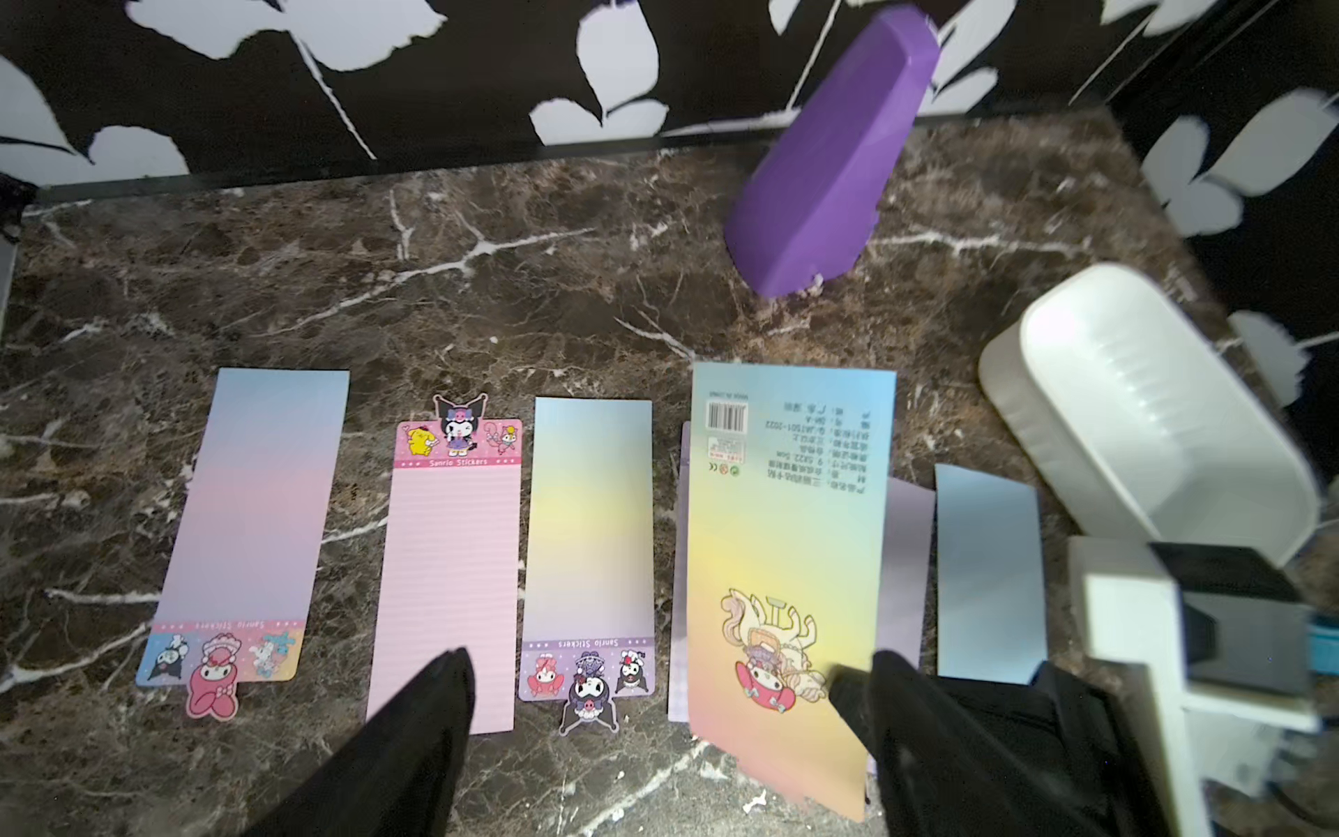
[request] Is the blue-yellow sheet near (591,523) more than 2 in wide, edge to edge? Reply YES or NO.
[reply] YES
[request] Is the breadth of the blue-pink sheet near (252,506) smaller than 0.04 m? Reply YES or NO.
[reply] NO
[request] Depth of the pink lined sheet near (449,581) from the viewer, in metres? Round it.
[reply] 0.34 m
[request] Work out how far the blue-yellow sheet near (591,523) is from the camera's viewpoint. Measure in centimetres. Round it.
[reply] 36 cm
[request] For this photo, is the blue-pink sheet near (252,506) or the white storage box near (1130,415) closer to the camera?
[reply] The blue-pink sheet
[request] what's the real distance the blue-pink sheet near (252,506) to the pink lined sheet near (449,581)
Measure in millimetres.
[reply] 150 mm
